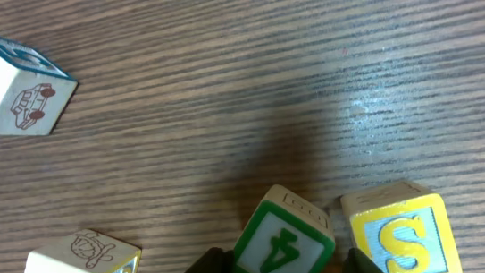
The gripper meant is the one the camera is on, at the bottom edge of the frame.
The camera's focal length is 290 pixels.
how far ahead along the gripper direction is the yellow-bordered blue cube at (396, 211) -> 0.6 cm
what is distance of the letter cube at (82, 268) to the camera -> 11.2 cm
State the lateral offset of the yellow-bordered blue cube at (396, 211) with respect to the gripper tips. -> right: 3.9 cm
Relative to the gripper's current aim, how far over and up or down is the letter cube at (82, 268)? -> left: 7.5 cm / down: 1.4 cm
